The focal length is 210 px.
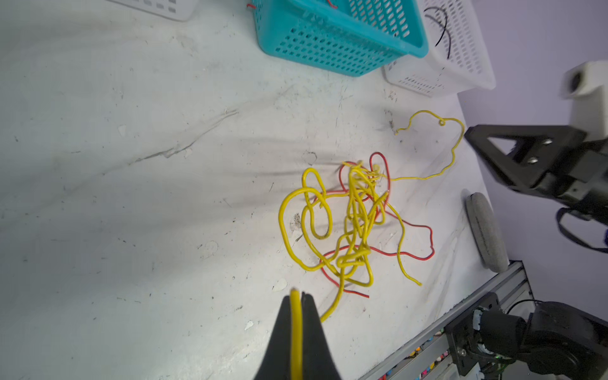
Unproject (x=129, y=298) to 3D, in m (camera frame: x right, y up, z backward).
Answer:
(-0.136, -0.084, -0.173)

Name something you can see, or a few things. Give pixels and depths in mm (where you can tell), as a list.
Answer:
- red cable [431,239]
- yellow cable [357,223]
- grey disc [487,230]: 451 mm

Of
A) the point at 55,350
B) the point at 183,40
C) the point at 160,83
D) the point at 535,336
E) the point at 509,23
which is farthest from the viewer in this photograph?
the point at 509,23

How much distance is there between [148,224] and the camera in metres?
0.189

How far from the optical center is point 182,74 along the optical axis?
0.765 feet

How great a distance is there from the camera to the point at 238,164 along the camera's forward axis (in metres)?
0.242

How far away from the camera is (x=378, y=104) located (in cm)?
40.5

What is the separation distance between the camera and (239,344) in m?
0.204

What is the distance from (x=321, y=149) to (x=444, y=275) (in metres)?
0.319

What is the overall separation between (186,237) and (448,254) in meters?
0.455

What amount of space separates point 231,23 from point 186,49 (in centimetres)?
7.7

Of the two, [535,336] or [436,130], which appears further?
[436,130]

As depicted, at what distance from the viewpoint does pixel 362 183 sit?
1.088 ft

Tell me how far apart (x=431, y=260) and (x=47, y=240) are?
48.5 centimetres

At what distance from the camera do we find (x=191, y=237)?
8.03 inches

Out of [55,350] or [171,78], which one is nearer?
[55,350]

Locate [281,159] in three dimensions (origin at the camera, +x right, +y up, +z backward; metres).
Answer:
(-0.022, 0.033, -0.271)

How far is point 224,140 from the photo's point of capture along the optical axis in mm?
241
